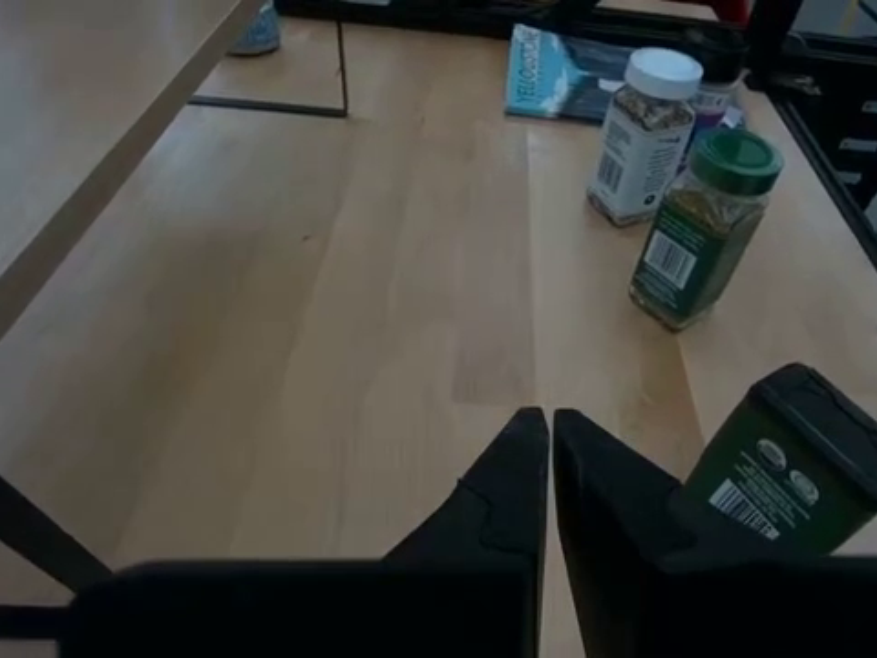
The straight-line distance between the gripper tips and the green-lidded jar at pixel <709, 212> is 8.9 in.
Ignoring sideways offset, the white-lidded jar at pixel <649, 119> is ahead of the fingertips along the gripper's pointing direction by 11.3 in.
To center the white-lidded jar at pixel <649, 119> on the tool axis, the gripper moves 3.2 in right and 2.2 in up.
